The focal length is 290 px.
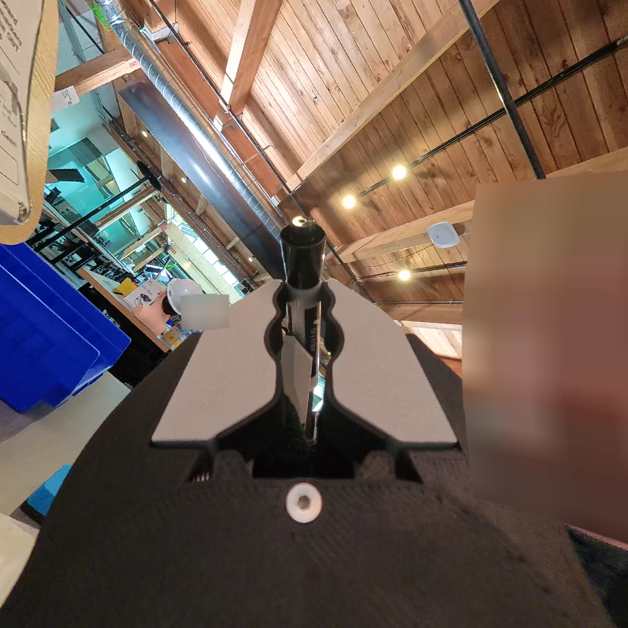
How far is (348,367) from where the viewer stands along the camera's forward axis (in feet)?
0.267

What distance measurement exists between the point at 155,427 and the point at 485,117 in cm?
289.5

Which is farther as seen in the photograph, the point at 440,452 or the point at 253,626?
the point at 440,452

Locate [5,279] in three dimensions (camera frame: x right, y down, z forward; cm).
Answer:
(-33.9, -3.9, 30.1)

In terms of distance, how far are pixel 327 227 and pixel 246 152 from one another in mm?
1613

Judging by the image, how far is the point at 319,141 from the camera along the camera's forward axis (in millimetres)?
3377

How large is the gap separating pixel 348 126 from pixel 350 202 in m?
1.047

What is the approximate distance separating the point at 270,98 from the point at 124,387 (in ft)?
12.895

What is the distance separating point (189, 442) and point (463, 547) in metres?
0.053

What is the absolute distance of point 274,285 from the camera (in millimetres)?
119

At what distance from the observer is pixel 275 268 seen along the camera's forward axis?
181.53 inches

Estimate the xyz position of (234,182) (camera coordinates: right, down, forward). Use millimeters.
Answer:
(-1073, -1792, 3780)

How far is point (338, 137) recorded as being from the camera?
2650 millimetres

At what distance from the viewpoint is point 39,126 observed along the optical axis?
0.211m

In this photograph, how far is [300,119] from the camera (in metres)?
3.316

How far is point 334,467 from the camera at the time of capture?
0.532ft

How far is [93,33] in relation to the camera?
430.1cm

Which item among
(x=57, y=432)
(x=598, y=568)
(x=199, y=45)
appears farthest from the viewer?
(x=199, y=45)

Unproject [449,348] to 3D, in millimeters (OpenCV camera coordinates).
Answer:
(2006, 503, 4347)

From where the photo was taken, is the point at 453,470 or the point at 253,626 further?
the point at 453,470

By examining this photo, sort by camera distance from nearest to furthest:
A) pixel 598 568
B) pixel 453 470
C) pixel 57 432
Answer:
1. pixel 453 470
2. pixel 598 568
3. pixel 57 432

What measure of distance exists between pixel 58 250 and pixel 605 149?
687.9 centimetres
